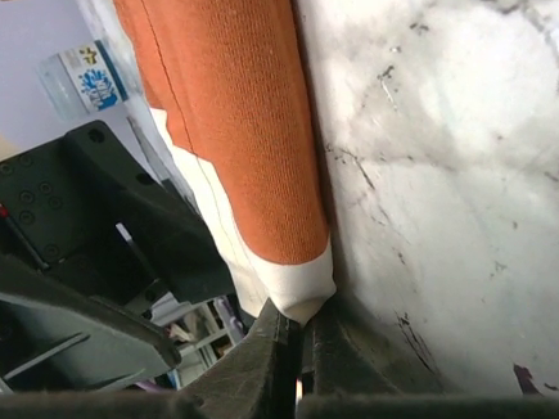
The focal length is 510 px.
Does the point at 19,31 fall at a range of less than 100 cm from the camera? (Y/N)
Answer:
Y
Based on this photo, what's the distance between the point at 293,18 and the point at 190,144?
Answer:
6.6 cm
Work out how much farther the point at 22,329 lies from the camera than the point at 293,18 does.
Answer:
12.9 cm
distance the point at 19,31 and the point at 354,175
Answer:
67.0 cm
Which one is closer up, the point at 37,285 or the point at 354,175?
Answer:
the point at 354,175
